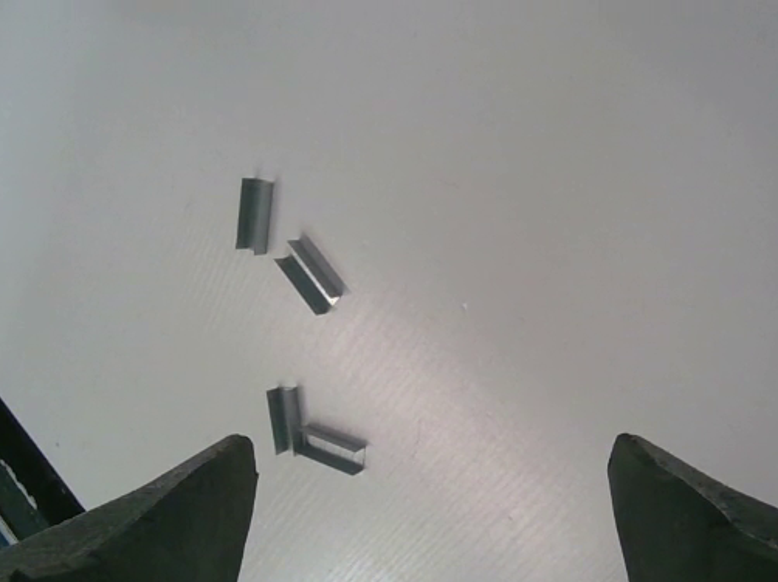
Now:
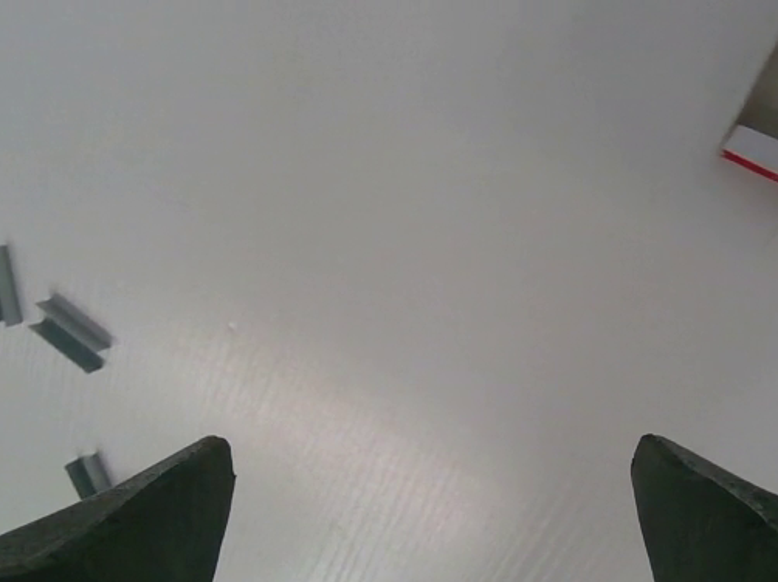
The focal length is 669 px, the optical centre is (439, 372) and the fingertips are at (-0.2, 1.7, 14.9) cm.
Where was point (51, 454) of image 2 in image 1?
[256, 376]
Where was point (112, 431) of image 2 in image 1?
[316, 371]
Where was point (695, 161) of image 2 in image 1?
out of view
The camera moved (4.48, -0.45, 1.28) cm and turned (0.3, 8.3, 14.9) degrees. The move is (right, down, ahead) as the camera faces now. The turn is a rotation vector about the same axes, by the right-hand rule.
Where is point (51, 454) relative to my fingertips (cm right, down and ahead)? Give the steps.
In image 1: (256, 376)
Lens distortion: small
Corrected for the turn = (256, 376) rotated by (-0.3, -8.3, -14.9) degrees = (156, 442)
Parallax in x = 156 - 51 = 105 px
Pixels from centre = 156 - 439 = -283 px
Depth = (focal length * move right - pixels from centre * move ahead) / parallax = (669 * 4.48 - (-283) * 1.28) / 105 = (2997.12 - (-362.24)) / 105 = 3359.36 / 105 = 32.0 cm
Right of the camera ≈ -18.8 cm
Down from the camera ≈ 4.0 cm
Offset = (right, down, depth) - fingertips = (-18.8, 4.0, 32.0) - (-0.2, 1.7, 14.9) = (-18.6, 2.3, 17.1) cm
Between the fingers? no
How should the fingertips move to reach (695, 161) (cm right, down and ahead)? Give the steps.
In image 1: out of view, so can't triangulate
Depth ≈ 19.4 cm
Right of the camera = (x - centre x) * depth / focal length = (695 - 439) * 19.4 / 669 = 7.4 cm
Down from the camera = (y - centre y) * depth / focal length = (161 - 372) * 19.4 / 669 = -6.1 cm
Offset = (right, down, depth) - fingertips = (7.4, -6.1, 19.4) - (-0.2, 1.7, 14.9) = (7.6, -7.8, 4.5) cm
Between the fingers? no
